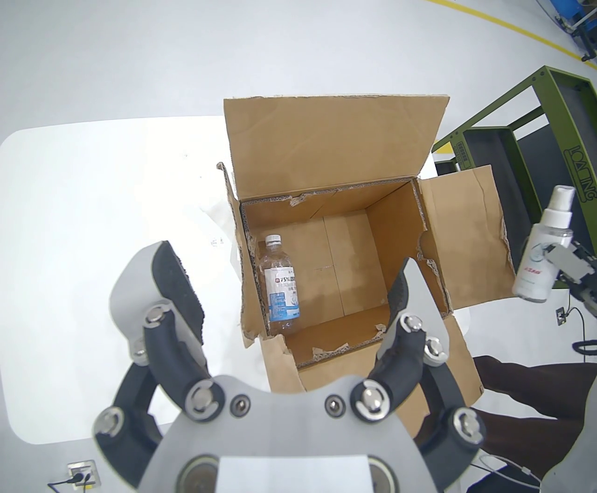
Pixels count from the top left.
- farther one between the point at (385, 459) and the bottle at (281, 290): bottle at (281, 290)
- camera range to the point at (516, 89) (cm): 63.5
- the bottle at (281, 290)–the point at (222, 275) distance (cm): 12.7
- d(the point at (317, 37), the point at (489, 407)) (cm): 251.9
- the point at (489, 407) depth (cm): 120.1
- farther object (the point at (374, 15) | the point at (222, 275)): point at (374, 15)
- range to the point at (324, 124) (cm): 26.5
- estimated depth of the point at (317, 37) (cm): 136.5
